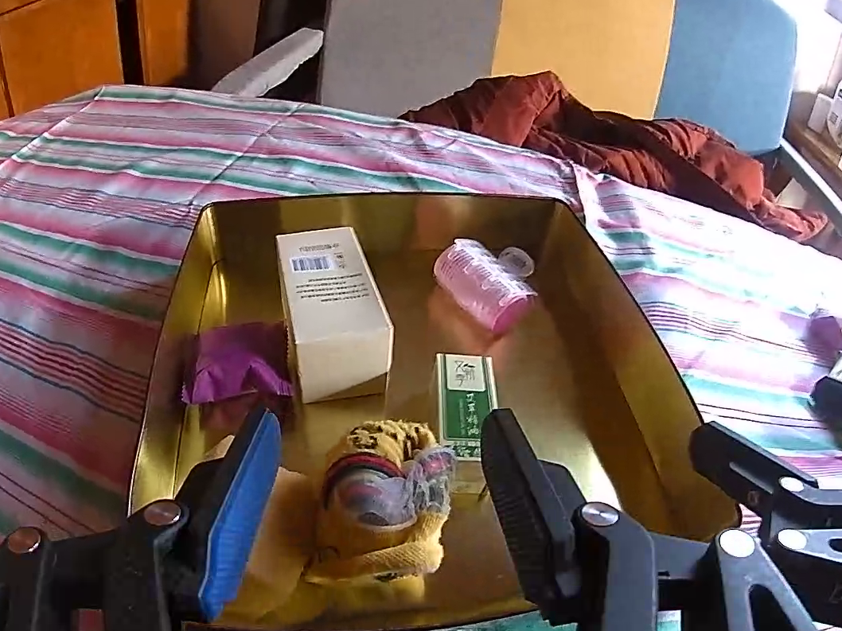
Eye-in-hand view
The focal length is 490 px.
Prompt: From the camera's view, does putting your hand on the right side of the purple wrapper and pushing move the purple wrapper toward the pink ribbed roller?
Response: No

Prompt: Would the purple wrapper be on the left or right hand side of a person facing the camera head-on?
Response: Right

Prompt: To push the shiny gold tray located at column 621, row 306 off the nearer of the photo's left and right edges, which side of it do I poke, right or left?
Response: Left

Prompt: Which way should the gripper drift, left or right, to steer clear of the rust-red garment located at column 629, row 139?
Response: Left

